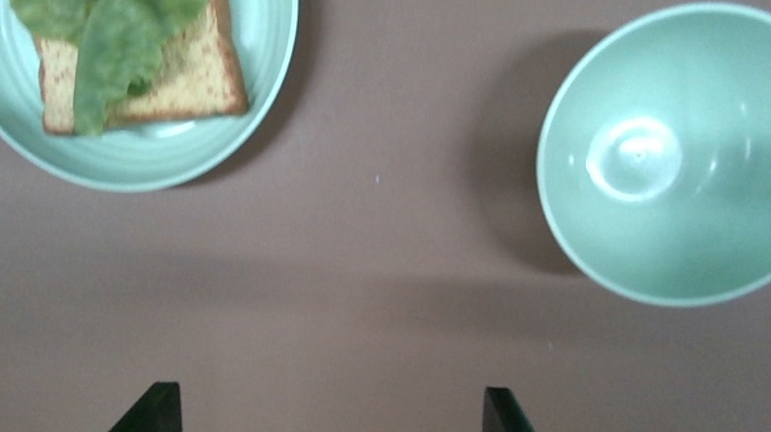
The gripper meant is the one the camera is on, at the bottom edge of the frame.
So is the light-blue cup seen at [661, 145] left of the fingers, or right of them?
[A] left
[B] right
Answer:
B
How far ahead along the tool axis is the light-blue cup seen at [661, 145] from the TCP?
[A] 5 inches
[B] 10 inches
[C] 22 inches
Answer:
A
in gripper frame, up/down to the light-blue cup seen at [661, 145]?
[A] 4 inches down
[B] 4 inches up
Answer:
B
